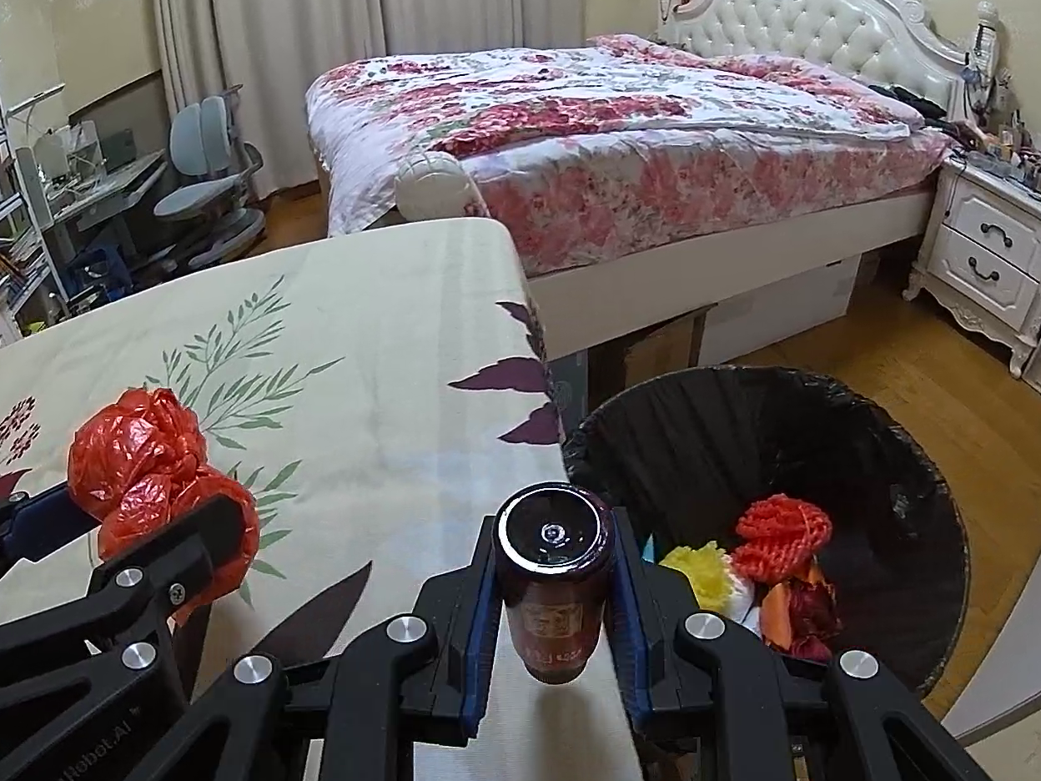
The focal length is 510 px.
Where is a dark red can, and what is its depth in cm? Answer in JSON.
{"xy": [553, 535], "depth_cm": 9.6}
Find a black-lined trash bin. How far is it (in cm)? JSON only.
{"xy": [687, 448], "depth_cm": 35.4}
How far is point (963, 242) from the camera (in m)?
1.195
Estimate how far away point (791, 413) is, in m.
0.356
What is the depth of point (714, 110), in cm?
83.9
